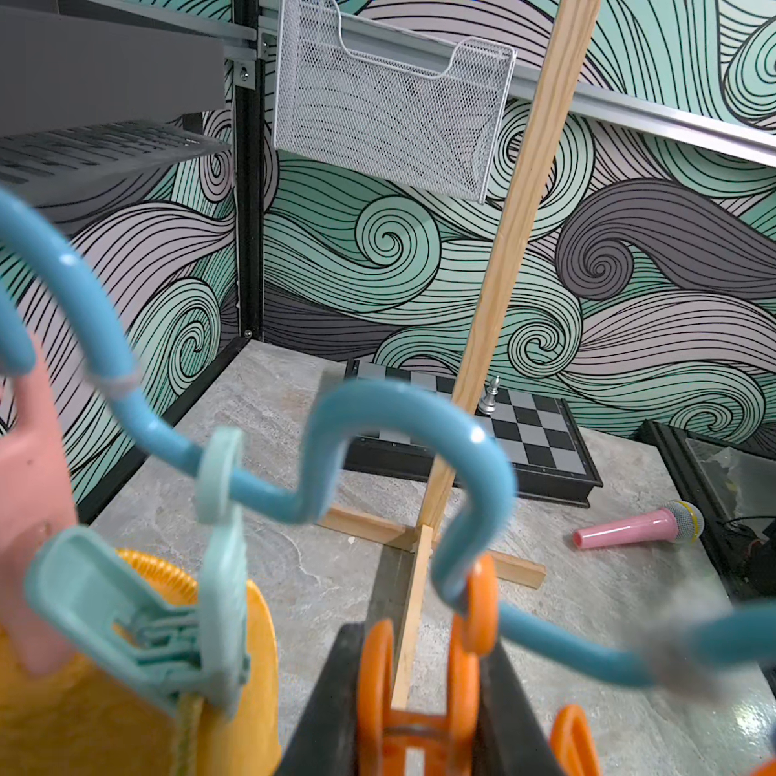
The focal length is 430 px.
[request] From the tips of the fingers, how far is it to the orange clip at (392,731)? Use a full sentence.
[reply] The Euclidean distance from the gripper fingertips to the orange clip at (392,731) is 28 millimetres.
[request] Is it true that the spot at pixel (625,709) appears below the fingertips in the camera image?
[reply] Yes.
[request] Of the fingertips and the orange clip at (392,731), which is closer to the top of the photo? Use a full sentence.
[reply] The fingertips are nearer the top of the photo than the orange clip at (392,731).
